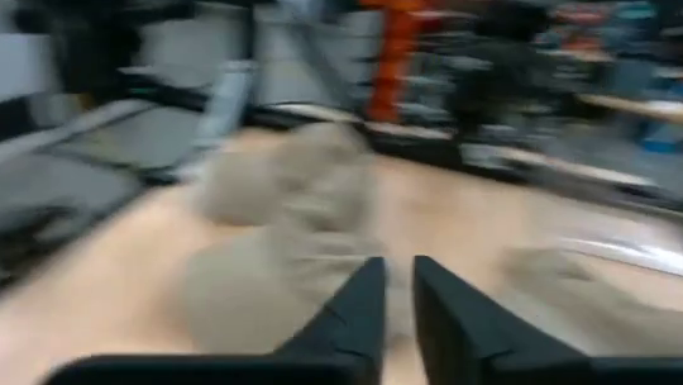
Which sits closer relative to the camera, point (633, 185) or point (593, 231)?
point (593, 231)

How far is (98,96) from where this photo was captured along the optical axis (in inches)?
27.35

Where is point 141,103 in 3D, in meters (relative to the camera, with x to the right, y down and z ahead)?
(-0.359, -0.160, 0.753)

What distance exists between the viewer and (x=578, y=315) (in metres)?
0.317

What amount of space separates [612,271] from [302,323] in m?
0.385

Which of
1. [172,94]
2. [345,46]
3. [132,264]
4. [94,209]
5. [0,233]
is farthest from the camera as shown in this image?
[345,46]

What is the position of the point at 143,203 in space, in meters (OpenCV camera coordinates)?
(-0.223, 0.012, 0.471)

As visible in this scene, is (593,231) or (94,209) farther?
(593,231)

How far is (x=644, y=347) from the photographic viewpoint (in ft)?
0.985

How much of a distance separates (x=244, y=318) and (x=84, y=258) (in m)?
0.177

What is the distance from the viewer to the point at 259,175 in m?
0.470

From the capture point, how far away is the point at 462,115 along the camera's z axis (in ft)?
2.142

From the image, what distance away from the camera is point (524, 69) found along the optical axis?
465 millimetres

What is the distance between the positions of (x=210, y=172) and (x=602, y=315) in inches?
15.87

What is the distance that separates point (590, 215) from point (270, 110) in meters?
0.551

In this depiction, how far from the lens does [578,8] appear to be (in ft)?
6.092

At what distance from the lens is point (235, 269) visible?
330mm

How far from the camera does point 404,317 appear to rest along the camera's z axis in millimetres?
326

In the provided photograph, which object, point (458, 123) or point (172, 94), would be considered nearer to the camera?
point (458, 123)

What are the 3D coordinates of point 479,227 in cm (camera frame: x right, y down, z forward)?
(18.0, 4.5, 52.5)

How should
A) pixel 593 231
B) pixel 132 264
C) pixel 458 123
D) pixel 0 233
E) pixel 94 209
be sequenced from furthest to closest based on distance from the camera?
pixel 458 123
pixel 593 231
pixel 94 209
pixel 132 264
pixel 0 233

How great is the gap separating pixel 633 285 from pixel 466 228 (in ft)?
0.645

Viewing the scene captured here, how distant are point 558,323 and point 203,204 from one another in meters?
0.386
